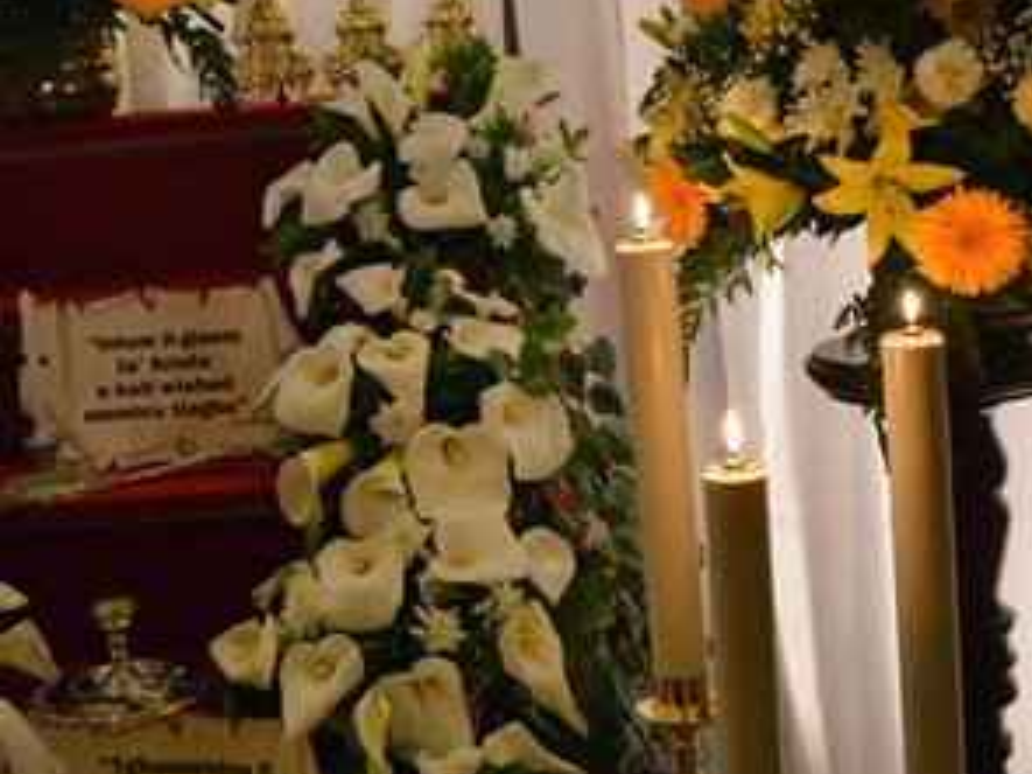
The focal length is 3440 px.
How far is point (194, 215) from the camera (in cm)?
364.6
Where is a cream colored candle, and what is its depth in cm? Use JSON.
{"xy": [746, 695], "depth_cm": 258.0}
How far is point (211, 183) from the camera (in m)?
3.640
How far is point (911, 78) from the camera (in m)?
3.237
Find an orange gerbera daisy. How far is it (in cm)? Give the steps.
Location: (970, 239)
Endpoints: (914, 239), (1030, 243)
Apparent size = sqrt((1030 - 914)^2 + (243 - 239)^2) = 116 px
True size: about 10.6 cm
Depth = focal length * true size / apparent size = 3440 * 10.6 / 116 = 314.3 cm
